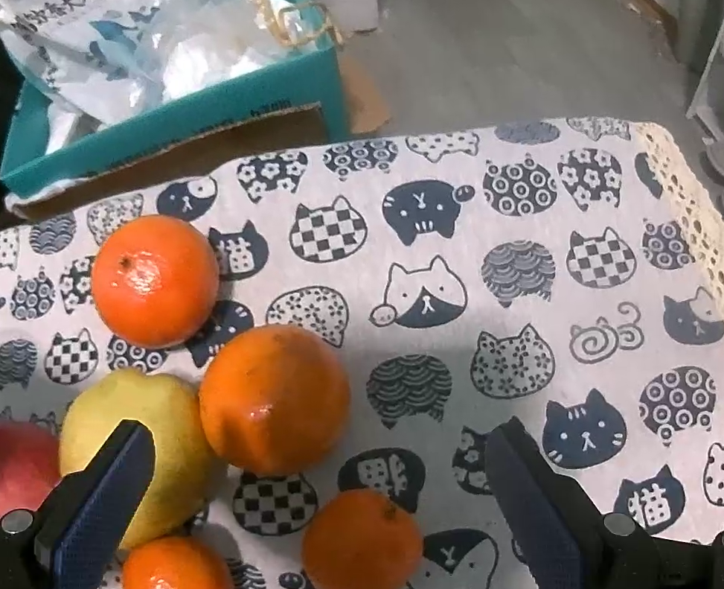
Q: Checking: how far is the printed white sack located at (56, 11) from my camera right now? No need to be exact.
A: 33 centimeters.
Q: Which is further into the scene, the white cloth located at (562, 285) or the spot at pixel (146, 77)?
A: The spot at pixel (146, 77).
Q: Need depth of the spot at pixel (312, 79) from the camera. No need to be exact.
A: 38 centimeters.
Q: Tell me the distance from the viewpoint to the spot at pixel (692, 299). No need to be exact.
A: 20 centimeters.
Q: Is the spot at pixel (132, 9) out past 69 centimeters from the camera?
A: No.
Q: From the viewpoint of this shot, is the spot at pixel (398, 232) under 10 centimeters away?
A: No.
